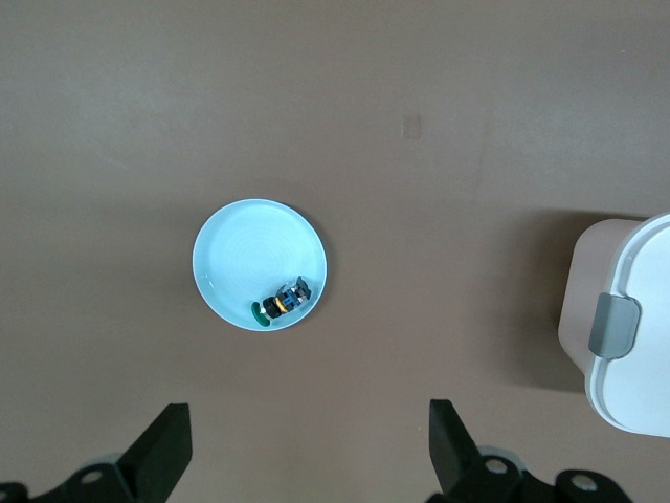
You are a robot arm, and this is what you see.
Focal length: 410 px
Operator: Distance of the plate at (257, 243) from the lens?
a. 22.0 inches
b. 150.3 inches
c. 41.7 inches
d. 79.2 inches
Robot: a
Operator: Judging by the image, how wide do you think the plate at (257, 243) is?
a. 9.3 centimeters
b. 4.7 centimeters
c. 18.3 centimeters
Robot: c
